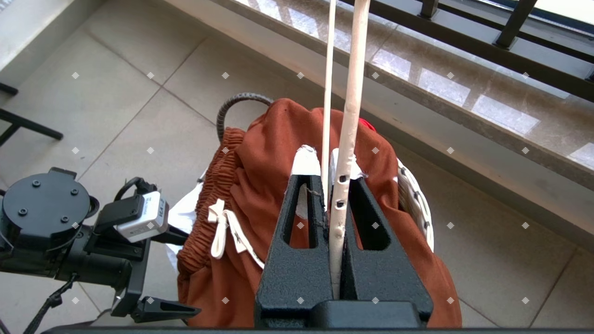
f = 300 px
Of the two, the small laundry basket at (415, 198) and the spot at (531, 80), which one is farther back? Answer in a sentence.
The spot at (531, 80) is the farther one.
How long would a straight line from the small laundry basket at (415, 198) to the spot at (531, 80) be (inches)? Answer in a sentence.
The distance is about 11.6 in.
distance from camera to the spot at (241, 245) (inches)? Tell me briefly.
Somewhere near 14.3 in.
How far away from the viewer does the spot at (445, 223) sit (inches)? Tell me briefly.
Depth: 27.0 in.
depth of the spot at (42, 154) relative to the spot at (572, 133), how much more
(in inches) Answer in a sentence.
The gap is 24.9 in.
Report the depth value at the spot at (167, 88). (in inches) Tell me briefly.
40.2 in or so.
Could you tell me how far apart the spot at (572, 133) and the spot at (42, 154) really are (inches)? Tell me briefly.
~57.5 in
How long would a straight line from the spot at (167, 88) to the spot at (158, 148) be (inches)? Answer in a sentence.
The distance is about 8.8 in.
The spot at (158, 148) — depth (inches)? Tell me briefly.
Roughly 37.2 in.
